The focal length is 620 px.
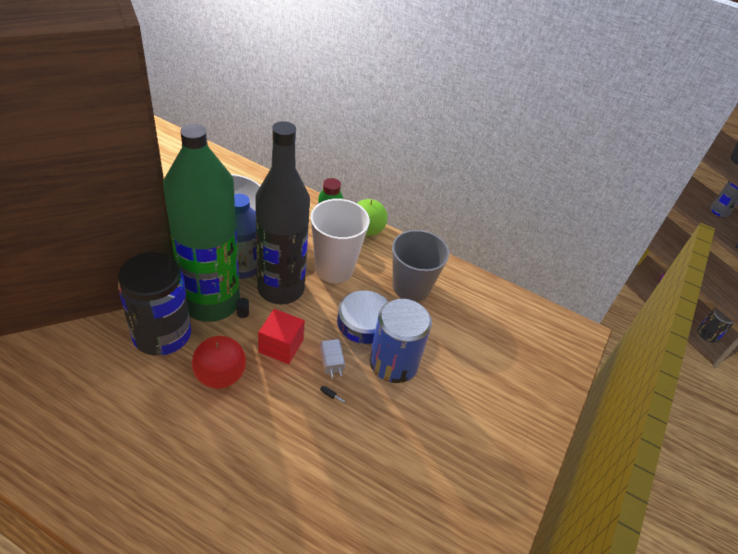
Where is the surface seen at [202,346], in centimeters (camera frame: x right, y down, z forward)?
(-22.4, 9.4, 83.2)

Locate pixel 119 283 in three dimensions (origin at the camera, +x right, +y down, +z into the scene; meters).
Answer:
(-0.329, 0.009, 0.816)

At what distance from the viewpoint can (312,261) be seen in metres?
1.047

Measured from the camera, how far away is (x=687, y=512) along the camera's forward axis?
1.657 meters

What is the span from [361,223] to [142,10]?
91.0cm

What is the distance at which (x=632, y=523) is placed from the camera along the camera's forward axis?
543 mm

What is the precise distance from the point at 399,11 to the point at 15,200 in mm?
754

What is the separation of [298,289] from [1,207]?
0.414 meters

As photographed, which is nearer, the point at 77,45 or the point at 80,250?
the point at 77,45

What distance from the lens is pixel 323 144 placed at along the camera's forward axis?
1.456 meters

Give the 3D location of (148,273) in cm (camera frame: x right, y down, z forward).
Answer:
(-28.8, -0.4, 81.1)

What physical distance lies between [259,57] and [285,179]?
69.0 centimetres

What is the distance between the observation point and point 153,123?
739 millimetres

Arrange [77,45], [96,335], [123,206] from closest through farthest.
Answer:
1. [77,45]
2. [123,206]
3. [96,335]

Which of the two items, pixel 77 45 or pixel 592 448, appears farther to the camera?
pixel 592 448

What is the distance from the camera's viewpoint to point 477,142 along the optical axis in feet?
4.084

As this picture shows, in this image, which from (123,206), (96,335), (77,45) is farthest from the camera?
(96,335)

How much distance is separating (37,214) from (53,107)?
15.2 cm

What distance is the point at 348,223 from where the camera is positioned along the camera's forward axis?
1.012 m

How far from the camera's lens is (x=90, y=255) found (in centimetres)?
83.8

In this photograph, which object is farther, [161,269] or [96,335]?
[96,335]

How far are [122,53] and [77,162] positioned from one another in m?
0.149

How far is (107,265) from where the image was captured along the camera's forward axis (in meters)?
0.862
